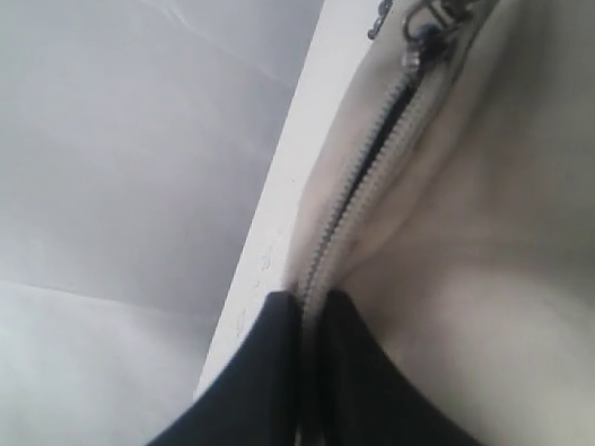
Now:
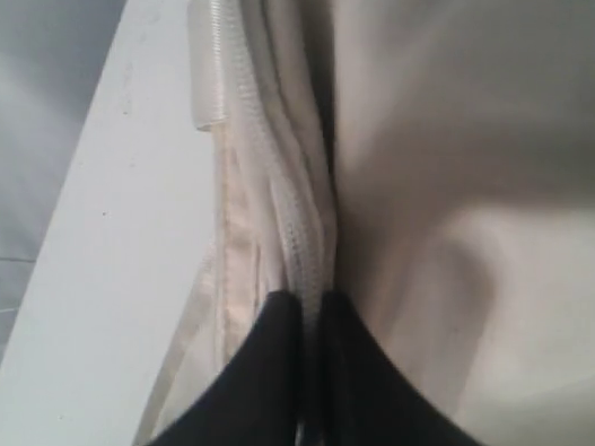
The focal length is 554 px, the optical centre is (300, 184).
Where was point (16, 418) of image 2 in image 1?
out of view
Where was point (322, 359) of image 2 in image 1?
on the gripper
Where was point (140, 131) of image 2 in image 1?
hidden
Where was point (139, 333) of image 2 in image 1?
out of view
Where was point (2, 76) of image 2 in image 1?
[133, 329]
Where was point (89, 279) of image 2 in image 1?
out of view
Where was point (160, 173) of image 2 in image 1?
hidden
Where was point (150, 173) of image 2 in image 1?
hidden
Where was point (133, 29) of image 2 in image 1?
[249, 280]
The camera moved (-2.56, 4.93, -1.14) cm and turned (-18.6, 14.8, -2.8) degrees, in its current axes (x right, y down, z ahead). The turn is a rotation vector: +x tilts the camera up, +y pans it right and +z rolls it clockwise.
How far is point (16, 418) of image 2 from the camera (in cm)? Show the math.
Same point in image 1: out of view, so can't triangulate
Depth by eye ~ 42.5 cm
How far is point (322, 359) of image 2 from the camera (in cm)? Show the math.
Same point in image 1: it moves with the camera, so can't triangulate
Depth by eye ~ 9.5 cm
